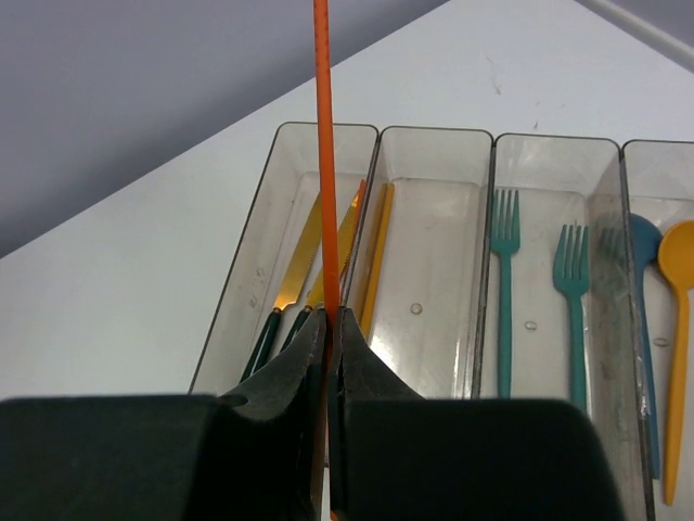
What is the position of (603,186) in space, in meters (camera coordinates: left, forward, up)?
(-0.176, 0.293, 0.053)

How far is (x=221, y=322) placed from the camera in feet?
0.875

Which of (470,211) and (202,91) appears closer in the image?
(470,211)

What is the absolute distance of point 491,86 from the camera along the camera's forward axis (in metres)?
0.385

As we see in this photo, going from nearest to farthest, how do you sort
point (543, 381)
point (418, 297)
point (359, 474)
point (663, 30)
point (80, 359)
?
point (359, 474) → point (543, 381) → point (418, 297) → point (80, 359) → point (663, 30)

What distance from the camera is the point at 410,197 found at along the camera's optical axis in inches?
13.63

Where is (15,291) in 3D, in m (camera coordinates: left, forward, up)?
(0.290, 0.368, -0.024)

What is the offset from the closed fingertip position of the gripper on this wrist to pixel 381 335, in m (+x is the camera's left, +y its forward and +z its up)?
(-0.028, 0.152, -0.031)

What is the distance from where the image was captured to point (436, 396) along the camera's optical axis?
277mm

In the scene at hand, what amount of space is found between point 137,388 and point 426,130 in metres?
0.281

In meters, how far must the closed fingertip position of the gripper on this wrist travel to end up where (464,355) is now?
0.166

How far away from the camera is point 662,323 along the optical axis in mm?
275

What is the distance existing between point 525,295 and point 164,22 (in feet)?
1.152

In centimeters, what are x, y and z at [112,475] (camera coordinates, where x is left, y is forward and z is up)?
(1.7, 3.0, -1.5)

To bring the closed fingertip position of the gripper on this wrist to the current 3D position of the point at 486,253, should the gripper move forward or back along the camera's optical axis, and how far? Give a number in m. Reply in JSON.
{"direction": "forward", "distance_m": 0.104}

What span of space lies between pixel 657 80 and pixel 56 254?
0.547 m

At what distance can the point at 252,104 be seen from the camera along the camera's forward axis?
44.1 centimetres

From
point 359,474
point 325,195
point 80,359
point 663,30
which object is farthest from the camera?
point 663,30

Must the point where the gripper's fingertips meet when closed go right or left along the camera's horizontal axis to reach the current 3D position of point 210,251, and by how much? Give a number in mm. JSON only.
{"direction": "left", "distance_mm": 110}

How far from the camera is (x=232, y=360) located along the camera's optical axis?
0.288m

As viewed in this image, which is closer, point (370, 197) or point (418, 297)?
point (370, 197)

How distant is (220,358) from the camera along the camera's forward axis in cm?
27.1

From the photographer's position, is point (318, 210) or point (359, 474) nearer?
point (359, 474)

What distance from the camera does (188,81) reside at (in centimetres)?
39.0

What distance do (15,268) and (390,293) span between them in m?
0.336

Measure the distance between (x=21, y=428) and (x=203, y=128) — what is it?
0.445 m

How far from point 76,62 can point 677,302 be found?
1.529ft
